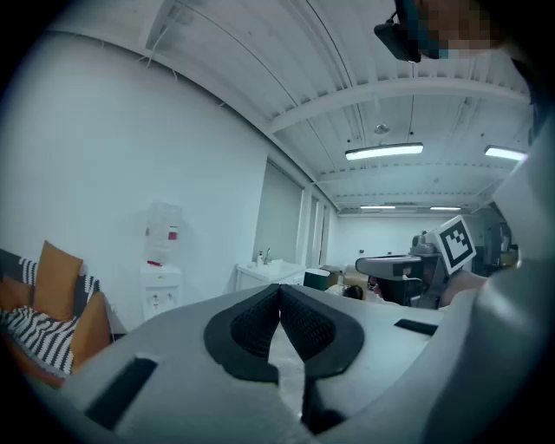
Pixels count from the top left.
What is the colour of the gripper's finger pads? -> Black
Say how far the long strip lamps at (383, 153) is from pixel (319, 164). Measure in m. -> 1.44 metres
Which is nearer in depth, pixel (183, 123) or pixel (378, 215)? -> pixel (183, 123)
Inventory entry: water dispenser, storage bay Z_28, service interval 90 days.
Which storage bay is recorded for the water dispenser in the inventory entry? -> Z_28
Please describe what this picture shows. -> The picture shows a wide-angle view past a gripper with dark finger pads into a bright, white-walled room with a water dispenser, a seat with striped and brown cushions, a black-and-white square marker and ceiling lights.
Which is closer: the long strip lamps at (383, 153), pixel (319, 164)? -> the long strip lamps at (383, 153)
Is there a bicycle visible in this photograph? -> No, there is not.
